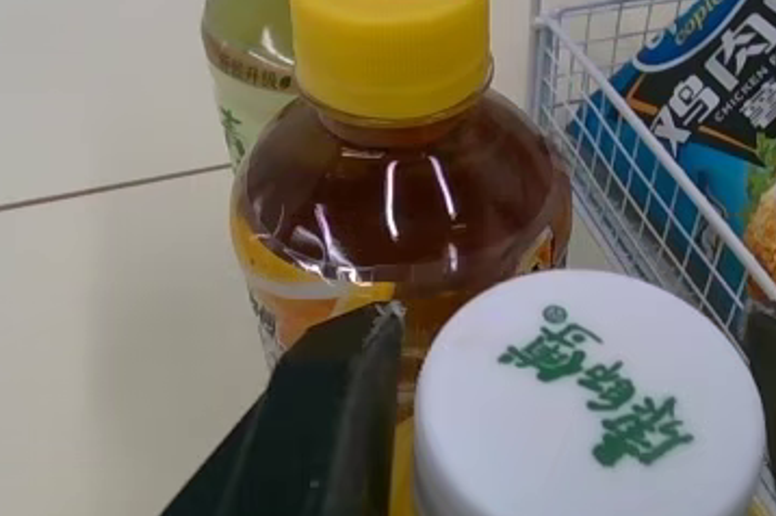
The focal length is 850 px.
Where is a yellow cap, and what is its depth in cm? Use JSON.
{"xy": [386, 3], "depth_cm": 11.8}
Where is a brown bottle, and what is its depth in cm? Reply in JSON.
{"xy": [402, 183], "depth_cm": 13.7}
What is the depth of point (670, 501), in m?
0.072
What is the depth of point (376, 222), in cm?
13.7
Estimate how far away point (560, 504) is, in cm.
7.2
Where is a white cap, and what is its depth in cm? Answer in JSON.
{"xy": [590, 421], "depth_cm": 7.9}
